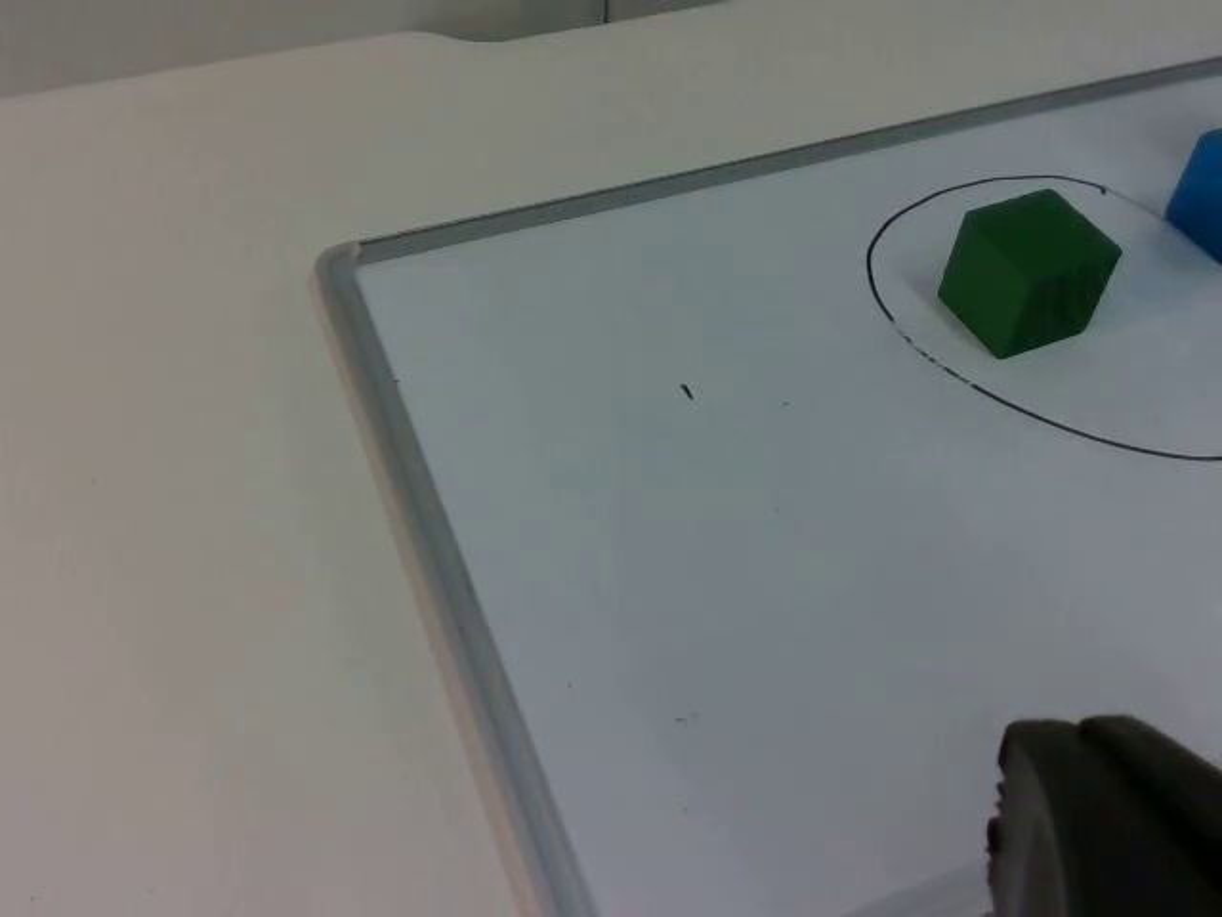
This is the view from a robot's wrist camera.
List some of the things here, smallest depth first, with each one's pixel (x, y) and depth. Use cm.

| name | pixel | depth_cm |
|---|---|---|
| whiteboard | [753, 566] | 46.4 |
| green cube | [1028, 272] | 50.8 |

